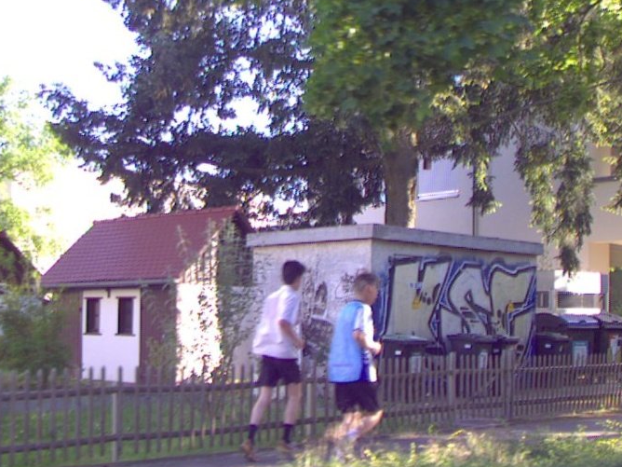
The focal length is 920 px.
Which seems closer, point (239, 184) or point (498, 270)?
point (498, 270)

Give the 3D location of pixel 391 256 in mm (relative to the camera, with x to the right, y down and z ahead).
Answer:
(1294, 384, 15346)

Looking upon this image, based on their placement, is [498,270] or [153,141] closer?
[498,270]

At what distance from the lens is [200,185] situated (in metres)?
25.8

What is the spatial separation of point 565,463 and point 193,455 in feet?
12.3

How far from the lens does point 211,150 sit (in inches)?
865

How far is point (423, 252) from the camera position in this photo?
52.5ft

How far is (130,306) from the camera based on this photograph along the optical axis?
19113 millimetres

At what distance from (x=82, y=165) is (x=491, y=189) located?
10.1m

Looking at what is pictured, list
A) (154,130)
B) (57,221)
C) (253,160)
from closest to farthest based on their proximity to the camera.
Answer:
1. (154,130)
2. (253,160)
3. (57,221)

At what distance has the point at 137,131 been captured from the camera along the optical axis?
65.3ft

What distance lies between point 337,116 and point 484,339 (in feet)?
32.9

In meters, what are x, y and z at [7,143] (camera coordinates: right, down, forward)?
(-14.68, -4.19, 44.26)

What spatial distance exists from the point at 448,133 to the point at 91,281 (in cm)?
858

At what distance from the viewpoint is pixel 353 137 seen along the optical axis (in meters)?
20.7

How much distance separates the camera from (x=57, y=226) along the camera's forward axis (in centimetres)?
5134

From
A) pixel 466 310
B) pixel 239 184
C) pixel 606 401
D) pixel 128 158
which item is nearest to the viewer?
pixel 606 401

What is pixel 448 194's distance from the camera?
3076cm

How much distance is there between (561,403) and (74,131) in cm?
1171

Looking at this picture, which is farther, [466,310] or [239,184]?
[239,184]

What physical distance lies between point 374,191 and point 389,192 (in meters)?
3.94

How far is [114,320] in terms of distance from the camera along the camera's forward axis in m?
18.9

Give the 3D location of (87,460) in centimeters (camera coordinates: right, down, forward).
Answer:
(-213, 207, 851)
